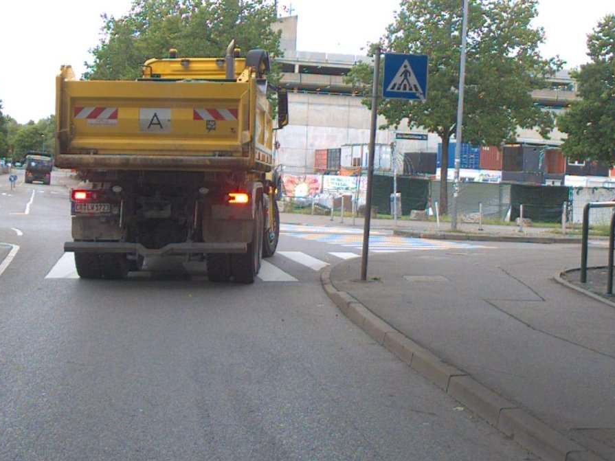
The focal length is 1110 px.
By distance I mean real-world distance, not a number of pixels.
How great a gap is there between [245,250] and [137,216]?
1.59 metres

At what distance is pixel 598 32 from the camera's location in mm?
49875

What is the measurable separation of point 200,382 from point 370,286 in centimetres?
646

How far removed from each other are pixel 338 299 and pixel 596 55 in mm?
39664

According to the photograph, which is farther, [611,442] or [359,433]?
[359,433]

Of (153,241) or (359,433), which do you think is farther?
(153,241)

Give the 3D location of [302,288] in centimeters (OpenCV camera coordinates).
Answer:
(-8, 72, 1445)

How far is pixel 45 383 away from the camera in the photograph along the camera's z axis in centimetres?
775

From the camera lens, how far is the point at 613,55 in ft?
164

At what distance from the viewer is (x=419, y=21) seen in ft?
160

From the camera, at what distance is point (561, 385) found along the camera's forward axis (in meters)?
7.51

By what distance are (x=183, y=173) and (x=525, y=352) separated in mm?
6641

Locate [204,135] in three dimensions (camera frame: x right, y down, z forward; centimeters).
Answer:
(-130, -113, 1383)

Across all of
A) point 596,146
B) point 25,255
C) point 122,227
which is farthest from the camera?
point 596,146

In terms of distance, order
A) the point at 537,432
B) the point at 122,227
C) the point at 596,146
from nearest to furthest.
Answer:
the point at 537,432 < the point at 122,227 < the point at 596,146

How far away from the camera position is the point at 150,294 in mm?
13453

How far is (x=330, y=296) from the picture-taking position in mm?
13439

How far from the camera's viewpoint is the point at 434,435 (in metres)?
6.46

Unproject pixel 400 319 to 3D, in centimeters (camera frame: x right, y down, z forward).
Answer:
(86, 79, 1045)

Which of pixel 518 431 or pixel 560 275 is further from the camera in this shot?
pixel 560 275

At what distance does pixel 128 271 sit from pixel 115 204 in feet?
3.52

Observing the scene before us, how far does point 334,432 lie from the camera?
6585 mm

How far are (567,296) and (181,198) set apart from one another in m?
4.93
